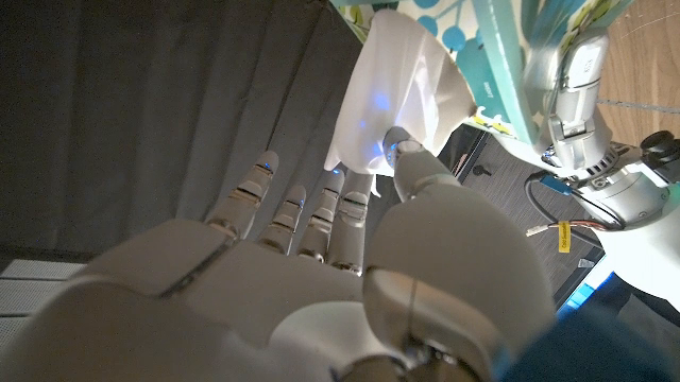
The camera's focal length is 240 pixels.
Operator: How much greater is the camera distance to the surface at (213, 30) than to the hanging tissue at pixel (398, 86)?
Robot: 38.8 centimeters
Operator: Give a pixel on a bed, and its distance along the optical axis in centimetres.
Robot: No bed in view, so I can't say.
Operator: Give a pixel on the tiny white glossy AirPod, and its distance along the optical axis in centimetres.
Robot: The camera can't see the tiny white glossy AirPod from here.
